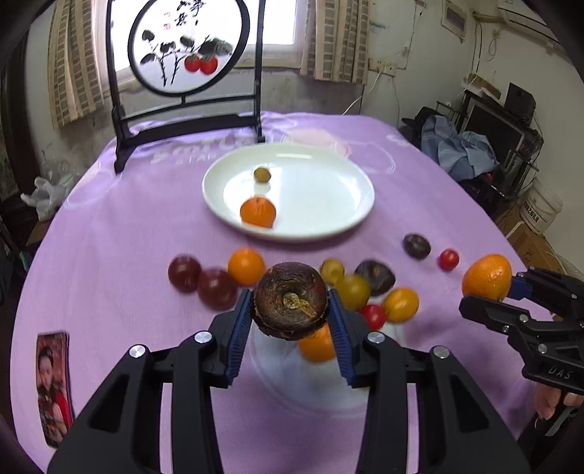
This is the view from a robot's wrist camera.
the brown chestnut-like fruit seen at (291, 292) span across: 4 cm
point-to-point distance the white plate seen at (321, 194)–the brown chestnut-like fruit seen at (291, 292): 26 cm
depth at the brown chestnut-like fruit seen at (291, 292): 11 cm
